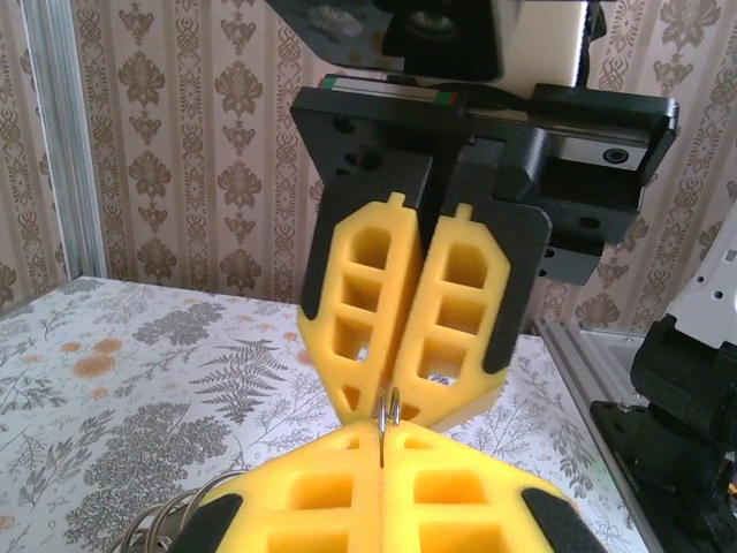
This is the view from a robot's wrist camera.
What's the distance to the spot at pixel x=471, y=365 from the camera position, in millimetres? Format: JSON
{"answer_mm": 105}
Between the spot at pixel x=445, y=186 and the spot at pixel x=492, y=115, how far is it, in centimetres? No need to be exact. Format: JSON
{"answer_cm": 2}
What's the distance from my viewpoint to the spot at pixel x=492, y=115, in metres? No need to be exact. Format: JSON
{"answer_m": 0.12}
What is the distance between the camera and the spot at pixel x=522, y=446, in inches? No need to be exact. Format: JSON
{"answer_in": 17}
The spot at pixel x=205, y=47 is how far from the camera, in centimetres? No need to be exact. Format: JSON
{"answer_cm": 61}
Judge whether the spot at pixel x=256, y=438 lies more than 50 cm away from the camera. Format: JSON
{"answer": false}
